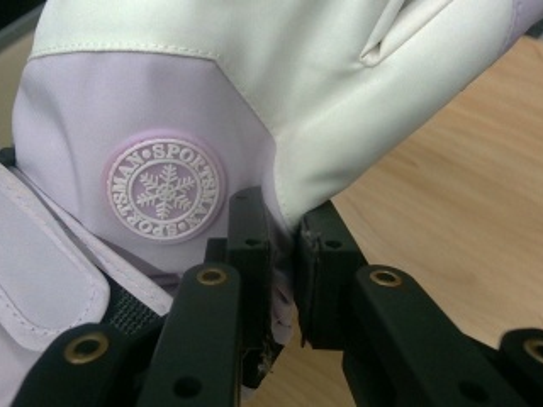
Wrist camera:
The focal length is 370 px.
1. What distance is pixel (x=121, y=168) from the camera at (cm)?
Close to 7.8 cm.
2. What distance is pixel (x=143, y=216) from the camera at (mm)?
Roughly 85 mm from the viewpoint.
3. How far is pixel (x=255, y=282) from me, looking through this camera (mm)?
I'd estimate 75 mm.
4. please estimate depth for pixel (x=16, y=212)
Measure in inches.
Somewhere near 3.1 in.
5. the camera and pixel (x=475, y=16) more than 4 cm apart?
Yes
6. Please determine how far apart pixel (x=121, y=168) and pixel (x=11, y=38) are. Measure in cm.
Roughly 30.4 cm in a straight line.
